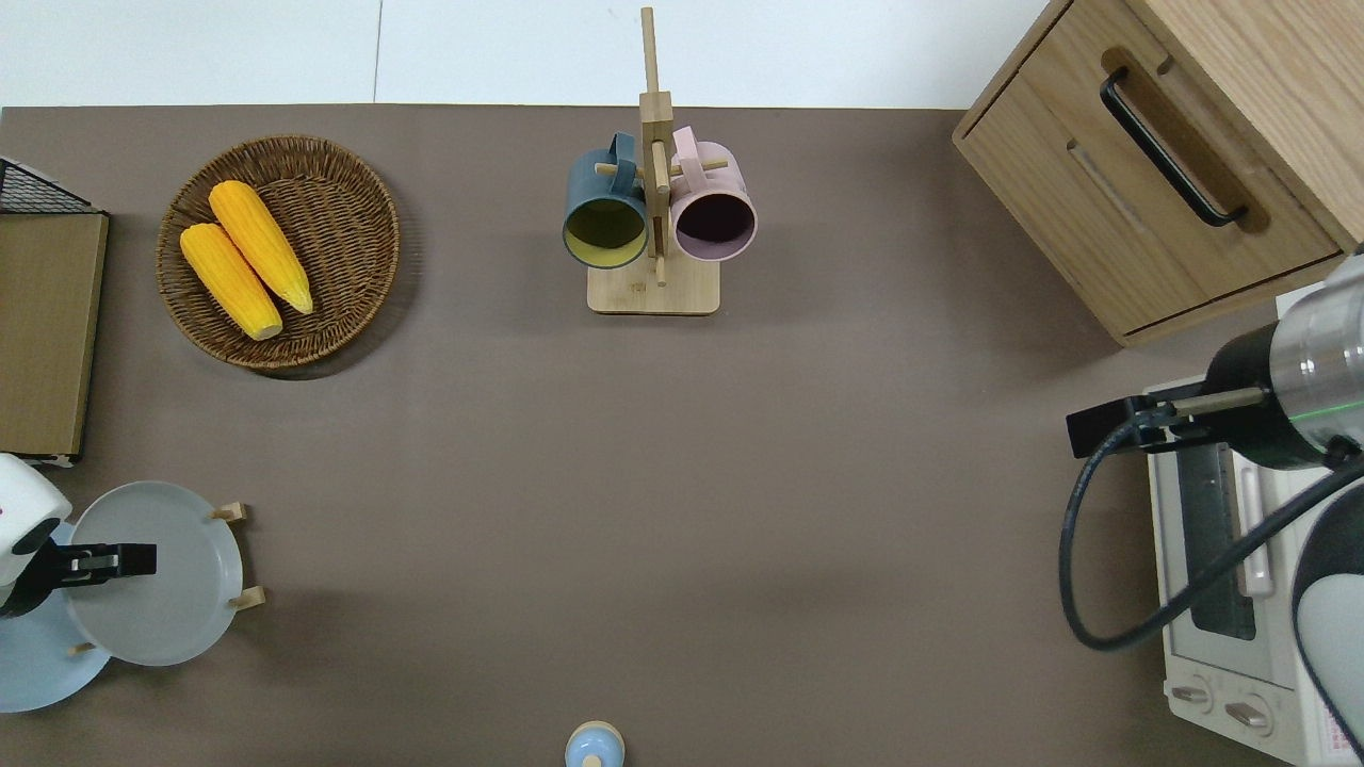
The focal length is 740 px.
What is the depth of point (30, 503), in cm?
52.5
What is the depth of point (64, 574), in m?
0.59
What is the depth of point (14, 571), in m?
0.53
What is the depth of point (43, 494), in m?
0.53
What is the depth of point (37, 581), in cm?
56.5
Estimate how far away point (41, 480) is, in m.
0.54
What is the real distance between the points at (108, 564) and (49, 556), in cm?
4.0
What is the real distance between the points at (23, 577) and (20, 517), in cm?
6.6
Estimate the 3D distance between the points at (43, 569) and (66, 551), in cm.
5.4
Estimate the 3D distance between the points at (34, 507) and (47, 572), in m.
0.08
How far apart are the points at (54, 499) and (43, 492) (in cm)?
0.8
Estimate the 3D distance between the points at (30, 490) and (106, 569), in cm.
10.9
